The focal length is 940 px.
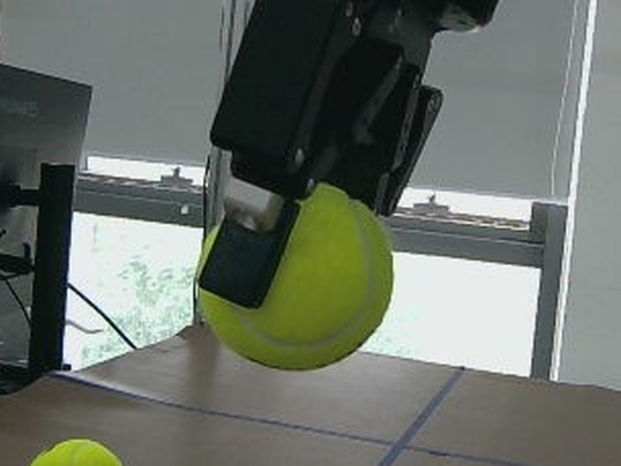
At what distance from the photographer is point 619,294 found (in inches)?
93.03

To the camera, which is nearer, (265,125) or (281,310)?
(265,125)

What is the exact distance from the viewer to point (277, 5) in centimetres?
27.6

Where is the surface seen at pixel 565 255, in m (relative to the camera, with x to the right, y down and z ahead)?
(0.700, 0.063, 2.559)

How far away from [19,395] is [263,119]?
803 mm

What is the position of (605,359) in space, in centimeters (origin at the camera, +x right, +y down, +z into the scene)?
(75.4, 32.4, 237.9)

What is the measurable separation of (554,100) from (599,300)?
537 mm

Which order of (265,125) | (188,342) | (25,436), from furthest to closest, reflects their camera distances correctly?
(188,342)
(25,436)
(265,125)

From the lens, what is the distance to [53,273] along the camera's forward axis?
1.178 meters

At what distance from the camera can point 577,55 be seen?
2.425m

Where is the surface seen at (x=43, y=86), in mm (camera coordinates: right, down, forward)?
(-347, -193, 1264)

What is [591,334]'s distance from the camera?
2.388 metres

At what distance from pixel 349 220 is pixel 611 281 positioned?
7.200 ft

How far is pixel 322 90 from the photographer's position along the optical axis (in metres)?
0.281

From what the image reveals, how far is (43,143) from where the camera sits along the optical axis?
1283mm

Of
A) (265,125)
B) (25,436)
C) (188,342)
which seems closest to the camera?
(265,125)

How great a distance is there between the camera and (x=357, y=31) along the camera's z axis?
291mm

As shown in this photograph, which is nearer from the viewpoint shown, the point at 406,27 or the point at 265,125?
the point at 265,125

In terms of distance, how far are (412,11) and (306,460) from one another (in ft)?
2.042

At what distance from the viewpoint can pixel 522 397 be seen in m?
1.169

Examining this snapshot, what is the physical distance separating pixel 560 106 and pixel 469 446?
1.666 metres

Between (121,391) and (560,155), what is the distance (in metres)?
1.692
